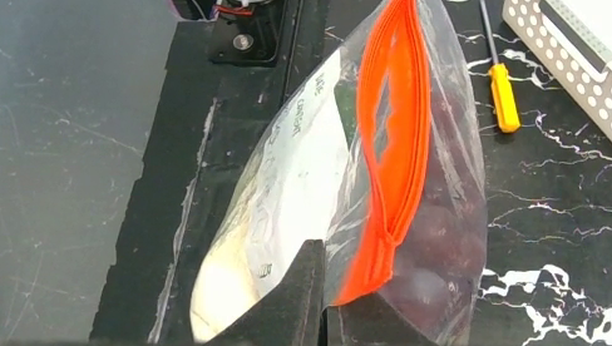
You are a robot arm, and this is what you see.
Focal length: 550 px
[request] Estimate depth: the surface at (149, 265).
A: 0.991 m
B: 2.170 m
C: 0.452 m
[reply] C: 0.452 m
[request] whats closer to the camera the surface at (251, 16) or the surface at (409, 336)
A: the surface at (251, 16)
B: the surface at (409, 336)
[reply] B: the surface at (409, 336)
[request] Does the surface at (543, 296) appear closer to the camera than the surface at (294, 36) in this picture?
A: No
B: Yes
[reply] B: Yes
[request] does the surface at (230, 186) sit further than 0.25 m away from the lens
A: Yes
B: No
[reply] A: Yes
[request] Estimate how far from the lens the surface at (375, 187) is.
A: 0.085 m
B: 0.124 m
[reply] B: 0.124 m
[request] Distance from the surface at (230, 186) to the surface at (543, 296)?
A: 0.044 m
B: 0.269 m
C: 0.147 m
D: 0.080 m
[reply] B: 0.269 m
